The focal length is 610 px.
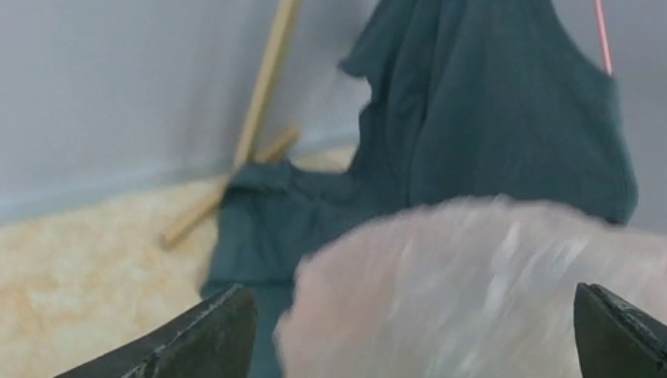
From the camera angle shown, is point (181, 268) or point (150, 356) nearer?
point (150, 356)

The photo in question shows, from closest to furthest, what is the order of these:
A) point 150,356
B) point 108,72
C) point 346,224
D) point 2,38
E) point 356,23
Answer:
point 150,356 → point 2,38 → point 108,72 → point 346,224 → point 356,23

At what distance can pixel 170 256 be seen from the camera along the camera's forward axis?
0.708 m

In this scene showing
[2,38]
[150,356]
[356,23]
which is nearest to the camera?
[150,356]

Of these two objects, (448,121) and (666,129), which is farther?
(666,129)

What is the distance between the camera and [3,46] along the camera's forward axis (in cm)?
57.9

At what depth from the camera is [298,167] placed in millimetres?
863

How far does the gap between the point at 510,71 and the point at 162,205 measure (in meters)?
0.440

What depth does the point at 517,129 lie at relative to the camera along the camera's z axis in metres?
0.515

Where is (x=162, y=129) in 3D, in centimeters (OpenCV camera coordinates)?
(-19.9, -6.9, 75.7)

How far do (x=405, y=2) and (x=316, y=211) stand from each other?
0.265 m

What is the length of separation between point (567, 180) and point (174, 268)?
43.9 centimetres

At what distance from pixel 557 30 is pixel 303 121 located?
1.578ft

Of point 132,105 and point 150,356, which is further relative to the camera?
point 132,105

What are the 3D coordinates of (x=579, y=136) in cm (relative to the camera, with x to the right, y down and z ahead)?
(18.5, -4.0, 44.3)

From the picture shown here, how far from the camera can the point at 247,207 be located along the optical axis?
756mm

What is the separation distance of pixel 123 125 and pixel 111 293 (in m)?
0.189

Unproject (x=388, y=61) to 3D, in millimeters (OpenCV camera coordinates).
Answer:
(67, -149, 726)

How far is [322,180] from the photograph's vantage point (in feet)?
2.766

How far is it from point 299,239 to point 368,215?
3.73 inches

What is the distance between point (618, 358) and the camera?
110mm

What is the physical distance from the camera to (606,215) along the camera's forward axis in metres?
0.421

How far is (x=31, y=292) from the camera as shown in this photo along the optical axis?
0.635 metres
